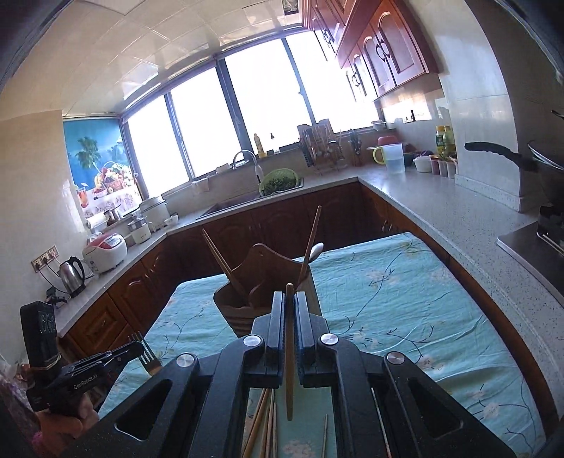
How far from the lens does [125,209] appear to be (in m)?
1.770

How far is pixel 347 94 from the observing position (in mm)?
1551

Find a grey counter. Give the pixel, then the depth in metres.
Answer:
[441,204], 0.546 metres

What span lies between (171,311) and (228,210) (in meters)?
0.920

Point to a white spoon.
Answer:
[316, 249]

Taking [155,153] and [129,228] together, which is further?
[155,153]

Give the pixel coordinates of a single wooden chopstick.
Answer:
(290, 356)

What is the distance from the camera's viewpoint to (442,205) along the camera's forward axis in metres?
0.533

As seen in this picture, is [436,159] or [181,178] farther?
[181,178]

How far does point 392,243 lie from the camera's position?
0.537m

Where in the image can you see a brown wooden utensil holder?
(243, 303)

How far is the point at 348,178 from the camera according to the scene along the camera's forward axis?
1.228m

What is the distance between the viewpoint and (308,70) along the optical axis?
1.526m

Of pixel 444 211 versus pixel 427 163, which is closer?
pixel 444 211

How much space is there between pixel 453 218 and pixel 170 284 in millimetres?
1635

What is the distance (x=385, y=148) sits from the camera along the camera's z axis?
100.8 cm

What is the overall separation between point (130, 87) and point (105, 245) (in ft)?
5.380

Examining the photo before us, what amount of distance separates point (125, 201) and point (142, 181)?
0.363 metres

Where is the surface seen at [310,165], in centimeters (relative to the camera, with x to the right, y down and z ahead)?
(18.5, -57.5, 157.3)

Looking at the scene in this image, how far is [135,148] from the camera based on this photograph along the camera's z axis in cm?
188.4

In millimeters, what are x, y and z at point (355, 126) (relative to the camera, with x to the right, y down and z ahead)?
(624, -1037, 1694)

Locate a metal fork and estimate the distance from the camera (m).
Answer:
(150, 358), 0.202 m
